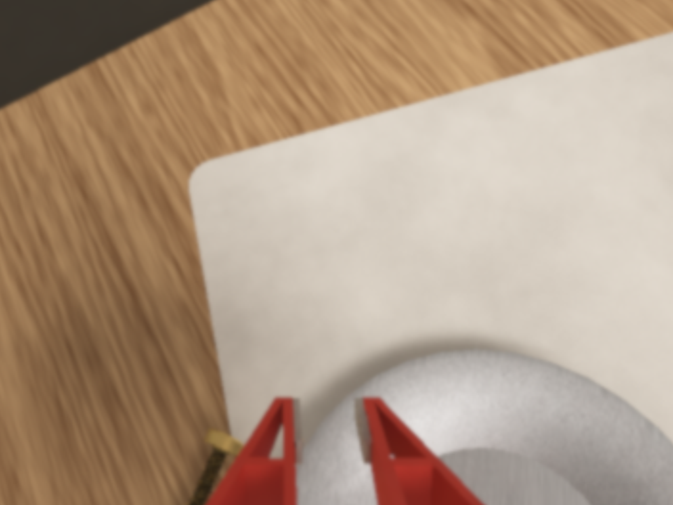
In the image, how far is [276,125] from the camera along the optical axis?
0.343 metres

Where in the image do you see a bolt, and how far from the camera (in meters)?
(203, 488), 0.268 meters

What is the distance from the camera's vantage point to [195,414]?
0.951 feet

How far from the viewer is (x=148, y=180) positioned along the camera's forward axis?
336 millimetres

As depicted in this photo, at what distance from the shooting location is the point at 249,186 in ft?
1.082

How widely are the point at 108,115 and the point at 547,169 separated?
0.218 metres

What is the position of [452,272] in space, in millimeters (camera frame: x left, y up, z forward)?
(-48, -8, 304)

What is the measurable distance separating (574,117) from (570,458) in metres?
0.150

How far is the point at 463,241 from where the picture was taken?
309 mm

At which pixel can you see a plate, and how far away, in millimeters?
(542, 484), 266 millimeters

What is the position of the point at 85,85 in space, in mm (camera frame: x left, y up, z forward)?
(137, 91, 365)

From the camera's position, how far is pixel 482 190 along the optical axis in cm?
31.8

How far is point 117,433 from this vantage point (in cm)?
28.9

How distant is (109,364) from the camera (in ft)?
0.988
